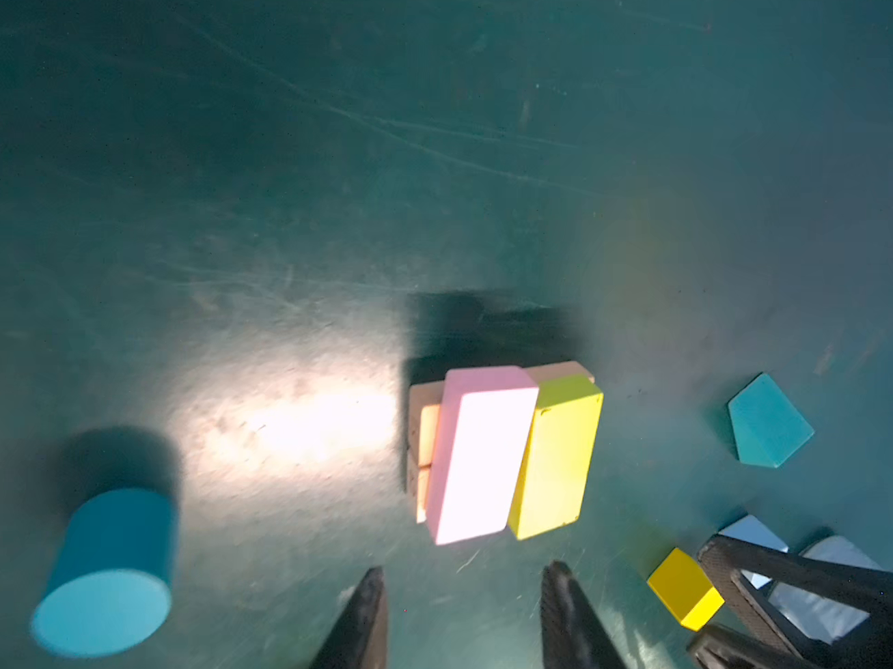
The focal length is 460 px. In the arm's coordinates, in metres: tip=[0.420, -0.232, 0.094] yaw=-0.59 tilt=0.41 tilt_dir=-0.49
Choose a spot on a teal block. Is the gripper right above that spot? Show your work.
Teal block: at (771, 429)
Where the gripper would land: (366, 382)
Offset right in the image ≈ 0.220 m
Offset up in the image ≈ -0.070 m
Image right, in the arm's axes = (cos(yaw), sin(yaw)) = (cos(-0.59), sin(-0.59)) = (0.831, -0.556)
Image up, in the arm's axes = (-sin(yaw), cos(yaw)) = (0.556, 0.831)
Move = offset right · image right + offset up · image up = 0.220 · (0.831, -0.556) + (-0.070) · (0.556, 0.831) = (0.144, -0.180) m
Target = tip + move = (0.420, -0.232) + (0.144, -0.180) = (0.564, -0.412) m
Distance to move = √(0.144² + (-0.180)²) = 0.231 m
Lined up (within 0.02 m)? 0.231 ≥ 0.02, so no
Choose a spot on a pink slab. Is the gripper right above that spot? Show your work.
Pink slab: at (488, 401)
Where the gripper would land: (366, 382)
Offset right in the image ≈ 0.034 m
Offset up in the image ≈ 0.001 m
Image right, in the arm's axes = (cos(yaw), sin(yaw)) = (cos(-0.59), sin(-0.59)) = (0.831, -0.556)
Image up, in the arm's axes = (-sin(yaw), cos(yaw)) = (0.556, 0.831)
Move = offset right · image right + offset up · image up = 0.034 · (0.831, -0.556) + 0.001 · (0.556, 0.831) = (0.029, -0.018) m
Target = tip + move = (0.420, -0.232) + (0.029, -0.018) = (0.449, -0.250) m
Distance to move = √(0.029² + (-0.018)²) = 0.034 m
Lined up (within 0.02 m)? 0.034 ≥ 0.02, so no
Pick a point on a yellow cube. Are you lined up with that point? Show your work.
Yellow cube: at (566, 420)
Where the gripper would land: (366, 382)
Offset right in the image ≈ 0.066 m
Offset up in the image ≈ -0.015 m
Image right, in the arm's axes = (cos(yaw), sin(yaw)) = (cos(-0.59), sin(-0.59)) = (0.831, -0.556)
Image up, in the arm's axes = (-sin(yaw), cos(yaw)) = (0.556, 0.831)
Move = offset right · image right + offset up · image up = 0.066 · (0.831, -0.556) + (-0.015) · (0.556, 0.831) = (0.047, -0.049) m
Target = tip + move = (0.420, -0.232) + (0.047, -0.049) = (0.467, -0.281) m
Distance to move = √(0.047² + (-0.049)²) = 0.068 m
Lined up (within 0.02 m)? 0.068 ≥ 0.02, so no
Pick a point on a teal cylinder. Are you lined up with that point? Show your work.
Teal cylinder: at (106, 602)
Where the gripper would land: (366, 382)
Offset right in the image ≈ -0.080 m
Offset up in the image ≈ -0.028 m
Image right, in the arm's axes = (cos(yaw), sin(yaw)) = (cos(-0.59), sin(-0.59)) = (0.831, -0.556)
Image up, in the arm's axes = (-sin(yaw), cos(yaw)) = (0.556, 0.831)
Move = offset right · image right + offset up · image up = -0.080 · (0.831, -0.556) + (-0.028) · (0.556, 0.831) = (-0.082, 0.021) m
Target = tip + move = (0.420, -0.232) + (-0.082, 0.021) = (0.338, -0.211) m
Distance to move = √((-0.082)² + 0.021²) = 0.085 m
Lined up (within 0.02 m)? 0.085 ≥ 0.02, so no
